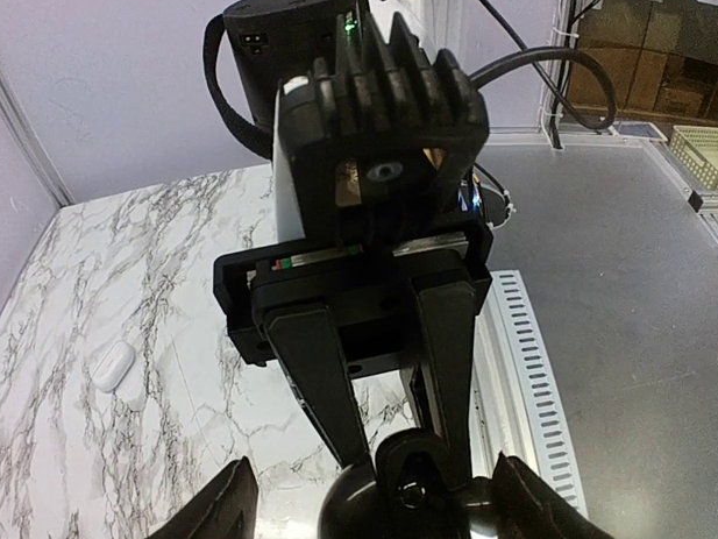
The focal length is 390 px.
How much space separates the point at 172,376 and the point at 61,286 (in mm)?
314

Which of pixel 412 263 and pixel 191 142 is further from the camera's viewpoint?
pixel 191 142

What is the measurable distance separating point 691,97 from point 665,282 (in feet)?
9.83

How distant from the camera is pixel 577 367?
0.36 m

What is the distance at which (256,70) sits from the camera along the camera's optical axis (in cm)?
14.0

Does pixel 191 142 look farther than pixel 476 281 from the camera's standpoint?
Yes

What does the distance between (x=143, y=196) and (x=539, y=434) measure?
2.325ft

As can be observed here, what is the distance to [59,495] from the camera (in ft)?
1.00

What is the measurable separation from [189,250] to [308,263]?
1.499 ft

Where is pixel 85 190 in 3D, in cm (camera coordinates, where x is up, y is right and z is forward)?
(17.6, -60.2, 71.1)

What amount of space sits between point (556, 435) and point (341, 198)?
34.8 cm

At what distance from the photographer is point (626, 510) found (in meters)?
0.25

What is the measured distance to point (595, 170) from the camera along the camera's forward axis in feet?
1.84

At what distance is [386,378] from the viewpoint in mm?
370

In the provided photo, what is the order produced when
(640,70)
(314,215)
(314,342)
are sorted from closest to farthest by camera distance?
(314,215), (314,342), (640,70)

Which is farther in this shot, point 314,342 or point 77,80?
point 77,80

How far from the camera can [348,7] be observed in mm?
128

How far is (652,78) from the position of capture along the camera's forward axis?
1987mm

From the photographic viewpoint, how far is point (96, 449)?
13.45 inches

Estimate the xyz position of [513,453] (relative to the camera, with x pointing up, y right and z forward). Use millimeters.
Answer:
(-166, 139, 310)

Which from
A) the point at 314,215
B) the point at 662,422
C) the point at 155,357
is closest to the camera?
the point at 314,215

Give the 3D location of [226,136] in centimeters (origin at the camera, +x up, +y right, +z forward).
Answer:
(23.9, -24.0, 65.7)

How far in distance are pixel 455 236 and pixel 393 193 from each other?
0.208ft
